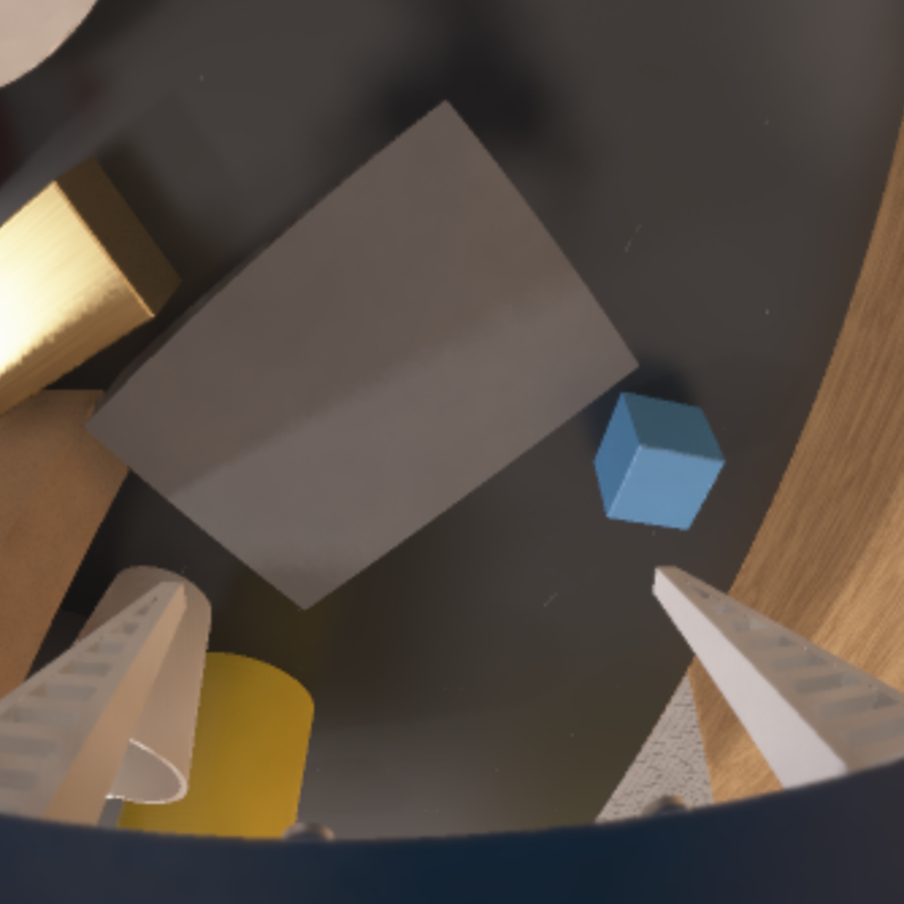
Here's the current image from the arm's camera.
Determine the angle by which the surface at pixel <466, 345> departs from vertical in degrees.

77°

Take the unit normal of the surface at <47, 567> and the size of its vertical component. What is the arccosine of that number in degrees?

90°

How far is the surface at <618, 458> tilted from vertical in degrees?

1°

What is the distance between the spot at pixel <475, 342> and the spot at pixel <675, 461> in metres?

0.08 meters

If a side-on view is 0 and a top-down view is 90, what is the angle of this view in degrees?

52°

